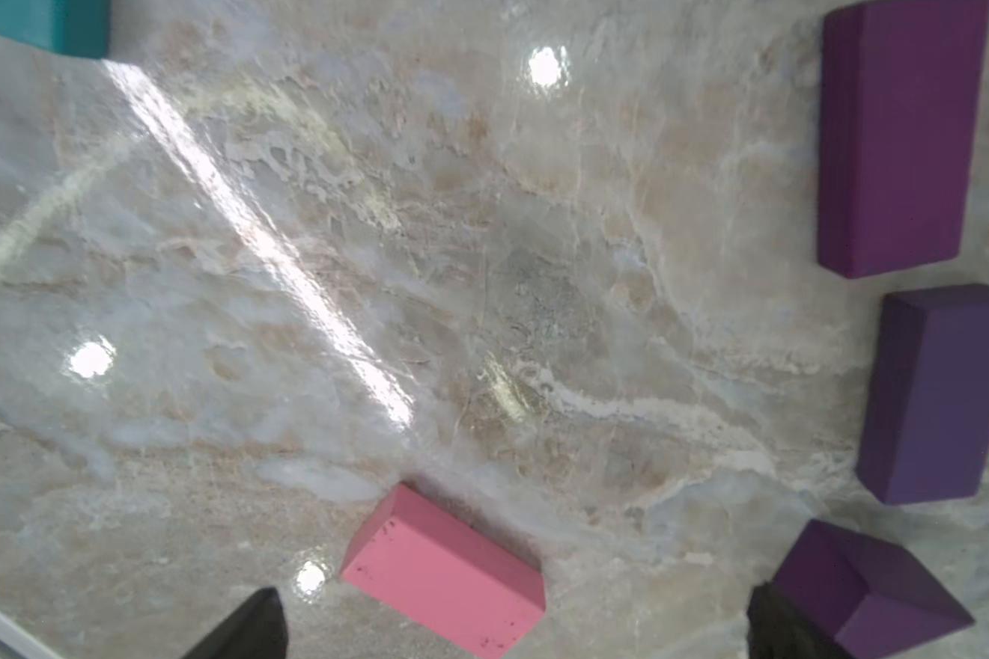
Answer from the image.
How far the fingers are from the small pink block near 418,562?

The Euclidean distance from the gripper fingertips to the small pink block near 418,562 is 7.1 centimeters.

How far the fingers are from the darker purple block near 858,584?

The Euclidean distance from the gripper fingertips to the darker purple block near 858,584 is 12.3 centimeters.

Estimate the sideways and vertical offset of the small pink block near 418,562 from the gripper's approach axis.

In the tool frame, pointing the fingers straight at the small pink block near 418,562 calls for a shift of 3.4 centimeters left and 4.2 centimeters down.

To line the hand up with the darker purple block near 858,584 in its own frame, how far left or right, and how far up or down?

In the end effector's frame, pointing the fingers straight at the darker purple block near 858,584 calls for a shift of 10.3 centimeters right and 4.9 centimeters down.

